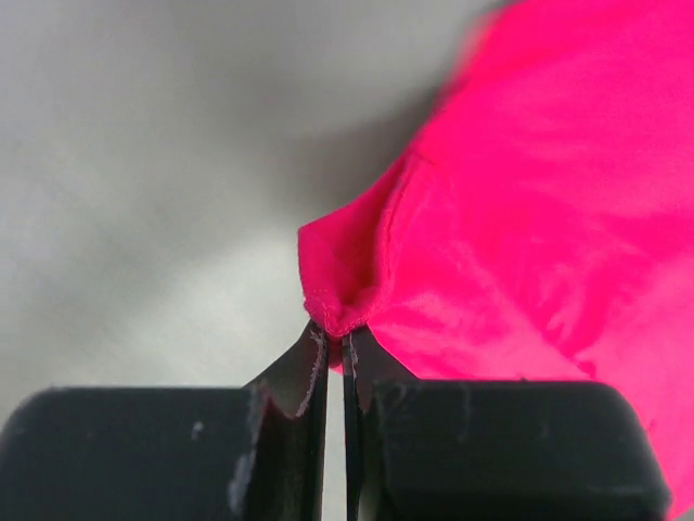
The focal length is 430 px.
camera depth of the spot at pixel column 615, row 149 ... 23.3 cm.
camera depth of the spot at pixel column 558, row 61 ... 20.9 cm.
camera depth of the spot at pixel column 350, row 189 ... 21.5 cm.
camera depth of the spot at pixel column 177, row 88 ... 17.4 cm.
camera depth of the spot at pixel column 292, row 379 ... 8.3 cm.
